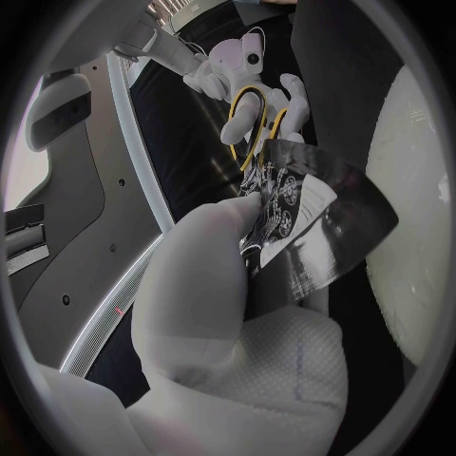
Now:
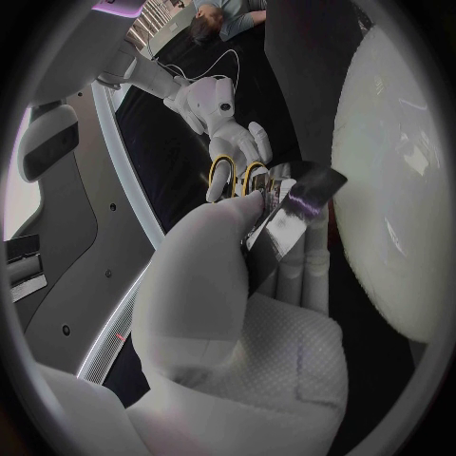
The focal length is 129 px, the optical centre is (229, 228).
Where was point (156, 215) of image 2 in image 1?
[164, 195]
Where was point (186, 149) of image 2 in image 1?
[200, 133]
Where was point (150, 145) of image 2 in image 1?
[163, 125]
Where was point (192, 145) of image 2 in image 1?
[206, 129]
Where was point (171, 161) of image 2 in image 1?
[184, 142]
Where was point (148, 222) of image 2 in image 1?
[156, 201]
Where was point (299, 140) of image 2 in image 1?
[318, 140]
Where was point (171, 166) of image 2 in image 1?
[183, 148]
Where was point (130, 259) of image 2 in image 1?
[135, 236]
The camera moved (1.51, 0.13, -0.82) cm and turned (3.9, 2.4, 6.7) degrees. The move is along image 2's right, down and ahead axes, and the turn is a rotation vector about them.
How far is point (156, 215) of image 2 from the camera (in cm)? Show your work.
Same point in image 1: (164, 195)
Lens distortion: too large to triangulate
Depth by eye ≈ 164.9 cm
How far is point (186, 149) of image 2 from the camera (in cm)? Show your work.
Same point in image 1: (200, 133)
Lens distortion: too large to triangulate
Depth by eye ≈ 119.8 cm
